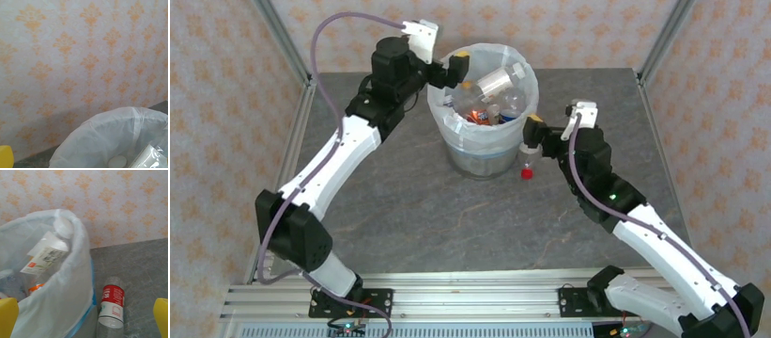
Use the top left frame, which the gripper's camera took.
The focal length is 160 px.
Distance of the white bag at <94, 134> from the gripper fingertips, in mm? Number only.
148
